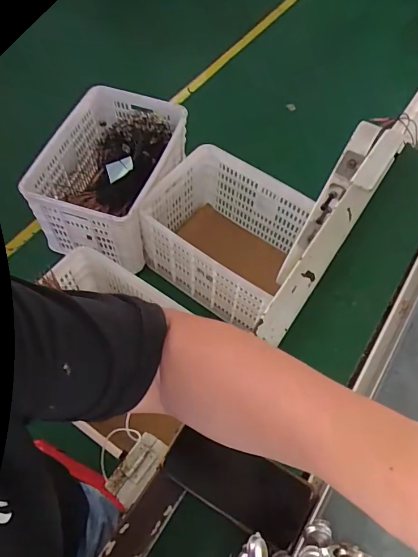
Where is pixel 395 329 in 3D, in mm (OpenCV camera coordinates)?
(256, 70, 568)

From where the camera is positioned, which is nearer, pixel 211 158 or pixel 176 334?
pixel 176 334

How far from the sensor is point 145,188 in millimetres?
1180

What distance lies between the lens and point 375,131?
76.4cm

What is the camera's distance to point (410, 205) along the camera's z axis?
0.688 m

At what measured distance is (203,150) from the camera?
3.907ft

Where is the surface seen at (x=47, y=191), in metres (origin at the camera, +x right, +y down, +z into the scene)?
(-0.462, -0.249, 1.187)

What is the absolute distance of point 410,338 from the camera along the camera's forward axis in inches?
21.77

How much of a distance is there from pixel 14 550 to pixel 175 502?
0.166 metres

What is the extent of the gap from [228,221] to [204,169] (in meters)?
0.215

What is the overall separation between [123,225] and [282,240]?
532 millimetres

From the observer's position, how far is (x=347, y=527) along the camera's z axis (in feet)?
1.434

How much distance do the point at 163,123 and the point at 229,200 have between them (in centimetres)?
30.6

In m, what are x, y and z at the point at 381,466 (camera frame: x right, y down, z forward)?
(0.078, 0.084, 0.186)

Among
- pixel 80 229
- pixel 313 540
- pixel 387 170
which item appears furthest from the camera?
pixel 80 229

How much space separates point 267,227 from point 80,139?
64.0 cm

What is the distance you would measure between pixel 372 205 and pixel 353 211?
1.53 inches

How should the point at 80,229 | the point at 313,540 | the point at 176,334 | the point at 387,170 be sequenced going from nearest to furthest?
the point at 176,334, the point at 313,540, the point at 387,170, the point at 80,229

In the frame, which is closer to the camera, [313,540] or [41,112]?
[313,540]

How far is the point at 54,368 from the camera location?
273mm

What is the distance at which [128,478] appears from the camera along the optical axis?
573 millimetres

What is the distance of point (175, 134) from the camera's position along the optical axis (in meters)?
1.261

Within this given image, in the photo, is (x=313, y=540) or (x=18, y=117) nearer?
(x=313, y=540)
